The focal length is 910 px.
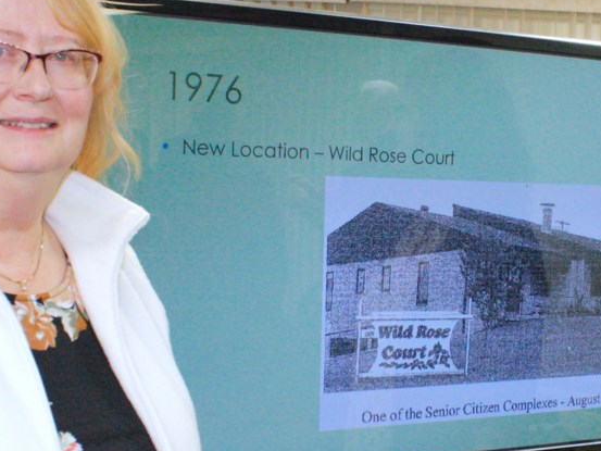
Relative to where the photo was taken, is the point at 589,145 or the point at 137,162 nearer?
the point at 137,162

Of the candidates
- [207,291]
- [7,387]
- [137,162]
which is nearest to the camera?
[7,387]

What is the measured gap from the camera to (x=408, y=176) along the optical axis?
6.36 feet

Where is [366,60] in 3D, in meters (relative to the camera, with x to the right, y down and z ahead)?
(0.14, -0.34, 1.88)

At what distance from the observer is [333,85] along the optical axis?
1859mm

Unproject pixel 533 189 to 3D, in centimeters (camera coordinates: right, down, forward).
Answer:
(53, -8, 206)

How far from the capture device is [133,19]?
1705mm

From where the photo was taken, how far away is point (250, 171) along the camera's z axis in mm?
1795

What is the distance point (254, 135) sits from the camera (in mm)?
1797

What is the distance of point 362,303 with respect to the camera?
6.23ft

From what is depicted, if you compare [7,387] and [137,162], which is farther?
[137,162]

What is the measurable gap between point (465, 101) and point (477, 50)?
0.38 ft

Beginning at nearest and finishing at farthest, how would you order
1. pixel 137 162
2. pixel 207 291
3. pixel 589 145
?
pixel 137 162, pixel 207 291, pixel 589 145

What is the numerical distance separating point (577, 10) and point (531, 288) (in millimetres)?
3664

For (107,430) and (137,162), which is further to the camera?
(137,162)

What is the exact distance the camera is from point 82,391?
3.94 feet

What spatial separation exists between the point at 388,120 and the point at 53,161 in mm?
881

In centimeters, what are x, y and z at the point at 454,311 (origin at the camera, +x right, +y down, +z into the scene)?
(34, 19, 198)

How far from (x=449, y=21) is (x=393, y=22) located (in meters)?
3.60

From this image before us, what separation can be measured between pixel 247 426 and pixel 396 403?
34cm

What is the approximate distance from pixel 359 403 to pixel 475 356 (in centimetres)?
30

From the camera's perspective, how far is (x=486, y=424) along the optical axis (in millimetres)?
2047

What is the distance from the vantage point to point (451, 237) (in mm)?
1976
